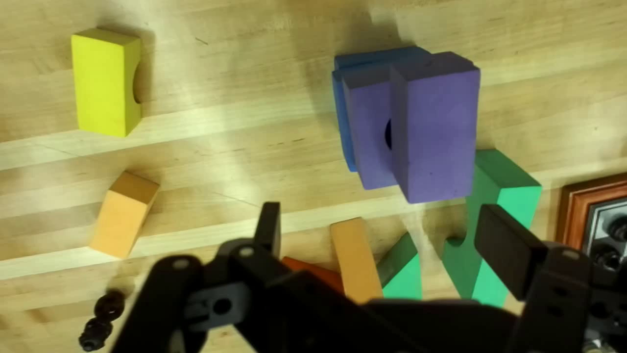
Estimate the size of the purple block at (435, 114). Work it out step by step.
True span ≈ 8.6 cm
Endpoints: (434, 53), (437, 200)
Span in pixels = √((437 − 434)² + (200 − 53)²) = 147 px
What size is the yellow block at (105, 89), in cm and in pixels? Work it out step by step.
True span ≈ 8.0 cm
Endpoints: (105, 30), (105, 134)
Span in pixels = 134 − 30 = 104 px
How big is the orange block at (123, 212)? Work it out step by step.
True span ≈ 8.3 cm
Endpoints: (107, 253), (138, 176)
Span in pixels = √((138 − 107)² + (253 − 176)²) = 83 px
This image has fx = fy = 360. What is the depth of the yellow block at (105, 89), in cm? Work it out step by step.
Depth = focal length × true span / span in pixels = 360 × 8.0 / 104 = 27.7 cm
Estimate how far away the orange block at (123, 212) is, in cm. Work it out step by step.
Depth = focal length × true span / span in pixels = 360 × 8.3 / 83 = 36.0 cm
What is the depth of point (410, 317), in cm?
8.9
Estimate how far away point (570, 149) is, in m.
0.37
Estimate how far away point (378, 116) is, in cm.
22.0
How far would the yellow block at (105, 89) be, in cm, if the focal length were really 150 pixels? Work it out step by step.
Depth = focal length × true span / span in pixels = 150 × 8.0 / 104 = 11.5 cm
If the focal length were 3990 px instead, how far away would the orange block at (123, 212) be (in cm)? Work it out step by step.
Depth = focal length × true span / span in pixels = 3990 × 8.3 / 83 = 399.0 cm
